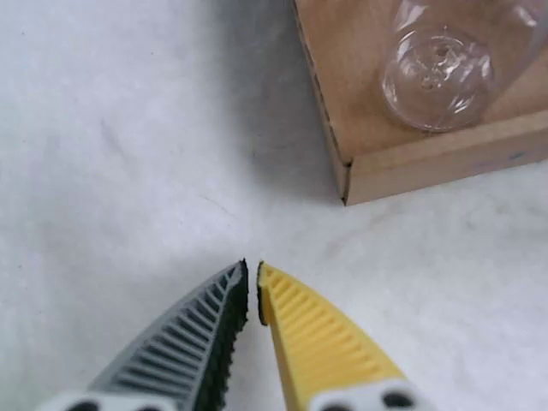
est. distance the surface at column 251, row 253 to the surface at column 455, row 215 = 8.6 centimeters
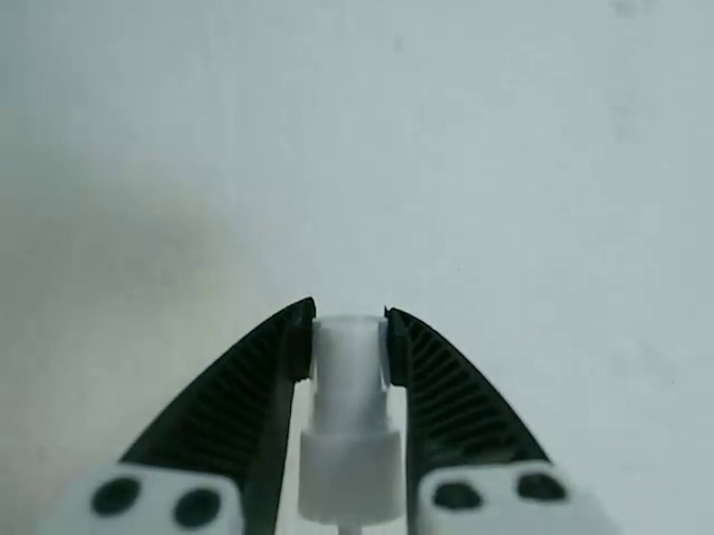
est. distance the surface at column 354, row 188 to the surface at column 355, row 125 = 3.0 centimeters
